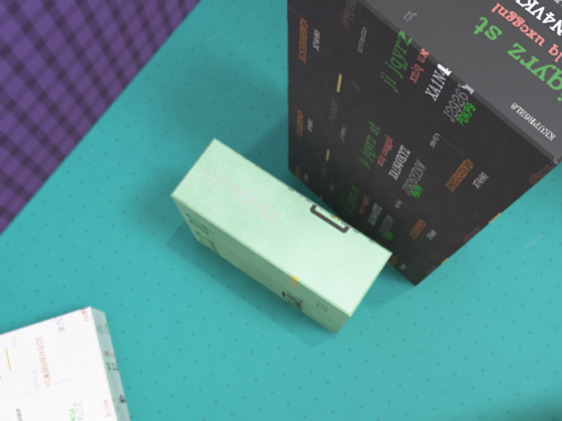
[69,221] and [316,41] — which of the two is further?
[69,221]

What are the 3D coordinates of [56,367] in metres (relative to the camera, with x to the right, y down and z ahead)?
(-0.097, 0.068, 0.277)

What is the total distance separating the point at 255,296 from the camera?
1.015 feet

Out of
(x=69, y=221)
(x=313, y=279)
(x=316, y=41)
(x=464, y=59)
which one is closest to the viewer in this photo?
(x=464, y=59)

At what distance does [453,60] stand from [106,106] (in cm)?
87.6

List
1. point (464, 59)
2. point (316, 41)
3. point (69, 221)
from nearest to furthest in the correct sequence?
point (464, 59) → point (316, 41) → point (69, 221)

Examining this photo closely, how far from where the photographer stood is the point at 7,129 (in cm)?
79.0

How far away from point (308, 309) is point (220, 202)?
7.1 cm

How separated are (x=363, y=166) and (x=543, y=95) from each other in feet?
0.32

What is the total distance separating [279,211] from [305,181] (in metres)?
0.08

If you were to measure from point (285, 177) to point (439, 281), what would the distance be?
9.2 cm

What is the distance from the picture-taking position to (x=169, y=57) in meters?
0.35

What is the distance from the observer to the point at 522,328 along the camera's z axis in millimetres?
304

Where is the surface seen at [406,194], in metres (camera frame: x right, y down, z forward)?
(0.045, -0.006, 0.228)

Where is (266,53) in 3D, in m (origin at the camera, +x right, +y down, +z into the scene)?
(-0.008, -0.085, 0.346)

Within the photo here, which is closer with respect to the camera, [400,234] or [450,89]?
[450,89]

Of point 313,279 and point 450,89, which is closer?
point 450,89

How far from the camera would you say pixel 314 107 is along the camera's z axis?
23.3cm

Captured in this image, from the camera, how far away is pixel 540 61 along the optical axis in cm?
15.1

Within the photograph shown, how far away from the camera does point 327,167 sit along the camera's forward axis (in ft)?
0.90

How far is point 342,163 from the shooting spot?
256mm

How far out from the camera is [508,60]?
0.497 ft
